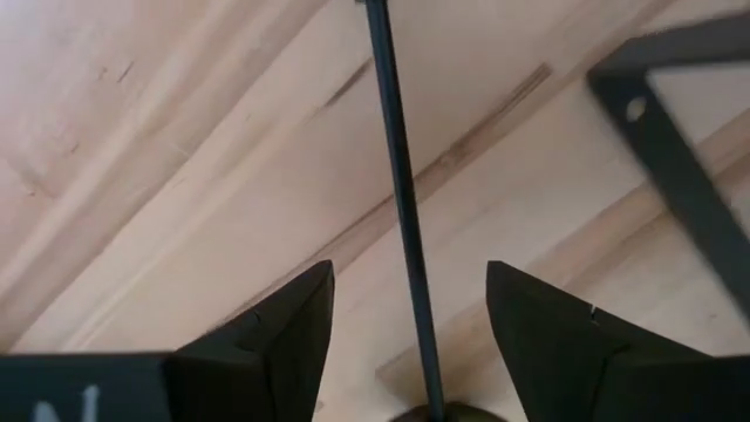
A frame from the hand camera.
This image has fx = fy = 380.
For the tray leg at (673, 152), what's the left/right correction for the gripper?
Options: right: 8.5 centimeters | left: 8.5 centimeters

right: 8.5 centimeters

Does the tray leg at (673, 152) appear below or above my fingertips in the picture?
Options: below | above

above

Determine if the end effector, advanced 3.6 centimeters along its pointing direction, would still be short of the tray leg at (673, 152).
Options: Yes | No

No

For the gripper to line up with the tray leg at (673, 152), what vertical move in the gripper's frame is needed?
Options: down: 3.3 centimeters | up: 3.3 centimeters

up: 3.3 centimeters

